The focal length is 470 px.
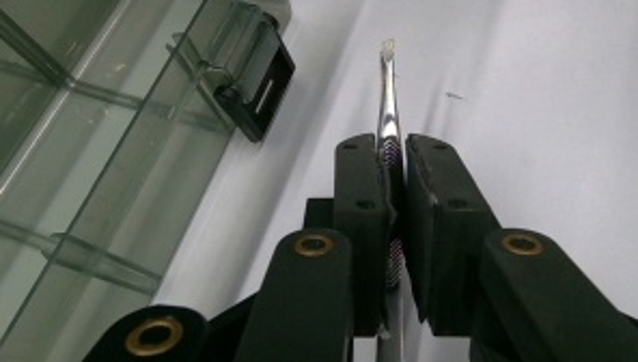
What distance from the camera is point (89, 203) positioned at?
9.3cm

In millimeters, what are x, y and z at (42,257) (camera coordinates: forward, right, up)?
(137, -77, -21)

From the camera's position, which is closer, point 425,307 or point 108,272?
point 425,307

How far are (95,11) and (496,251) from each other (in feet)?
0.504

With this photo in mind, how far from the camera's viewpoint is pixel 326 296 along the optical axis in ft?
0.200

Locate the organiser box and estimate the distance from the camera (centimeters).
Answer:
[33, 132], 15.3 centimeters

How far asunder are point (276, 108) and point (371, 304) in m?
0.075

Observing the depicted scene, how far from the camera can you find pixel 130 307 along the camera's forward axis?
11.6 centimetres

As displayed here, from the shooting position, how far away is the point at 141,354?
57 mm

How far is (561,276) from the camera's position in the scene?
62 millimetres

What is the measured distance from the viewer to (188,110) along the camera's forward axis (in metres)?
0.112

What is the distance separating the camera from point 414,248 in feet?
0.293

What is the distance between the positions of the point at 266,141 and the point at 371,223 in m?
0.070

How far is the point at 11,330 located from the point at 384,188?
7.0cm

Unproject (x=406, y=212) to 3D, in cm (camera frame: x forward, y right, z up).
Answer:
(9.7, 1.8, -0.7)

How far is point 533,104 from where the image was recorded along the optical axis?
131 millimetres

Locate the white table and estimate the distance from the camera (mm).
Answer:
(636, 78), 129 mm

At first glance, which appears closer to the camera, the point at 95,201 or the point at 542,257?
the point at 542,257

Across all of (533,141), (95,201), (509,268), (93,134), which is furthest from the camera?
(93,134)
